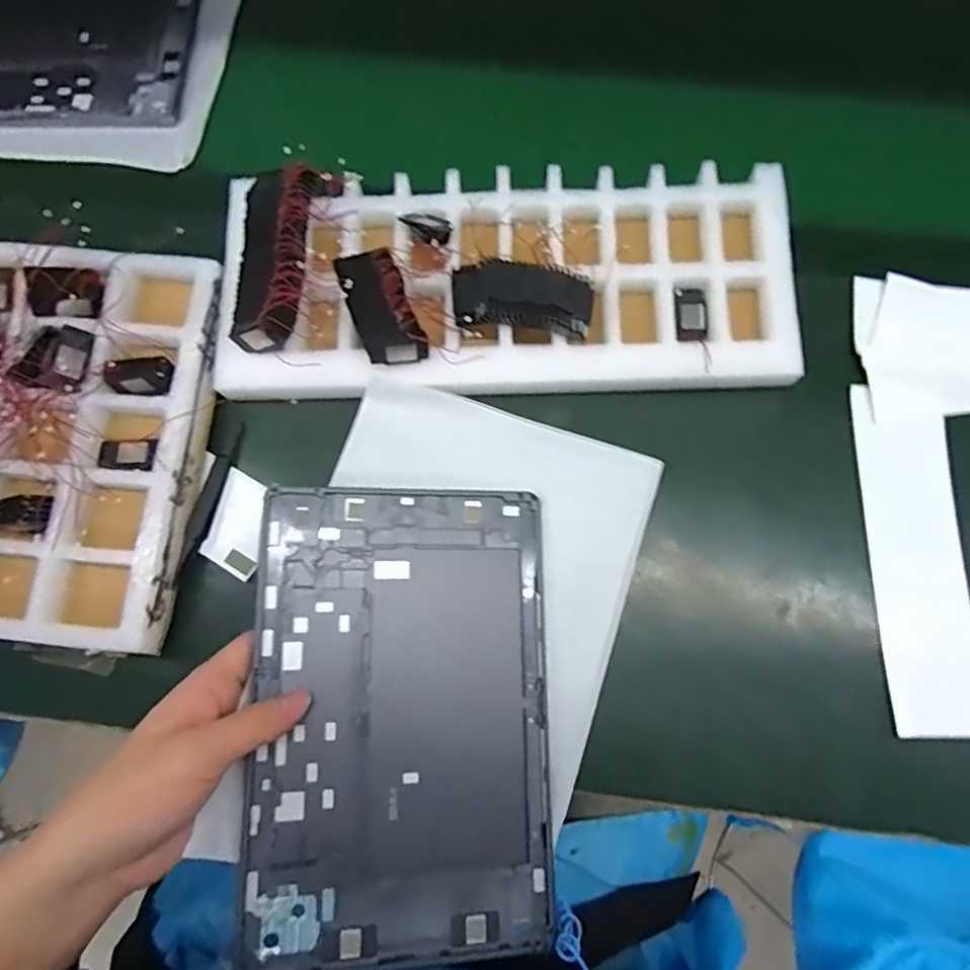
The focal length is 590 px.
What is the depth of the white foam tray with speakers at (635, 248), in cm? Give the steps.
Opposite edges: (223, 289), (793, 274)
Physical size ≈ 37.7 cm
Size in pixels = √((793 - 223)² + (289 - 274)²) = 570 px
Distance = focal length · physical size / size in pixels = 590 · 37.7 / 570 = 39.0 cm
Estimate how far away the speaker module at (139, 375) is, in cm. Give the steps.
Opposite edges: (102, 377), (174, 371)
Physical size ≈ 4.6 cm
Size in pixels = √((174 - 102)² + (377 - 371)²) = 72 px
Distance = focal length · physical size / size in pixels = 590 · 4.6 / 72 = 37.7 cm
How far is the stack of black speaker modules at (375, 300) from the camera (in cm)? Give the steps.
Opposite edges: (358, 254), (403, 364)
Physical size ≈ 7.5 cm
Size in pixels = √((403 - 358)² + (364 - 254)²) = 119 px
Distance = focal length · physical size / size in pixels = 590 · 7.5 / 119 = 37.2 cm
